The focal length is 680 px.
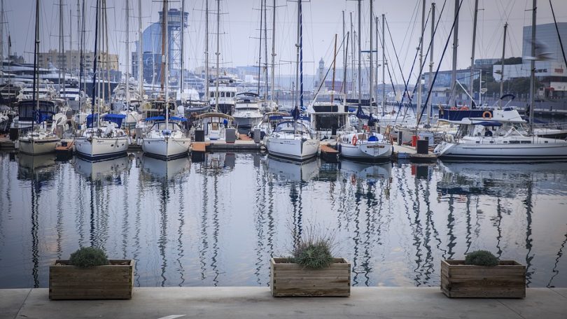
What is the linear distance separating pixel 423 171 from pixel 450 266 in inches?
1214

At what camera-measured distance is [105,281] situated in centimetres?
1201

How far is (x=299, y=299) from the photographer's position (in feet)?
40.1

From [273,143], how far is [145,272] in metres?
30.7

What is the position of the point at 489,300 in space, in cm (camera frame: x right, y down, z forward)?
(370, 253, 1223)

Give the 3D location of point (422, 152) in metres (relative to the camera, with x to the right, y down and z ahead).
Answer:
(9.64, -0.51, 47.34)

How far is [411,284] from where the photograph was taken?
55.9ft

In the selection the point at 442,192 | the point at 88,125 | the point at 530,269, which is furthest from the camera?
the point at 88,125

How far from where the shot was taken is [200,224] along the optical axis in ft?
80.7

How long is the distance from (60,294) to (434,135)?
4584 centimetres

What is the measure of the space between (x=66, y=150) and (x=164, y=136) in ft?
23.1

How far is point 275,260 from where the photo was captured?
12.9 m

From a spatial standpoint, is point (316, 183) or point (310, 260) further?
point (316, 183)

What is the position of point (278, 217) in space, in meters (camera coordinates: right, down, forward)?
(-0.18, 2.25, 26.56)

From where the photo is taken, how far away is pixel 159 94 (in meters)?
71.1

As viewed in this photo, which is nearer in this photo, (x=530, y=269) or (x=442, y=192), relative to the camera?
(x=530, y=269)

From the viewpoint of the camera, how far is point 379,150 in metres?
45.2

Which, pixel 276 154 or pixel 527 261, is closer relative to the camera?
pixel 527 261

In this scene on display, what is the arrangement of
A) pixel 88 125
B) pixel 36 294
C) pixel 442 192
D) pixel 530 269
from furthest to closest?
pixel 88 125, pixel 442 192, pixel 530 269, pixel 36 294

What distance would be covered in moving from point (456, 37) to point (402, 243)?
3710 centimetres

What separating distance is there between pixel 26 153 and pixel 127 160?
7.62 m

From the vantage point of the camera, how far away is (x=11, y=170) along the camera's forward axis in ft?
131

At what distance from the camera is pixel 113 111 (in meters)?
64.2
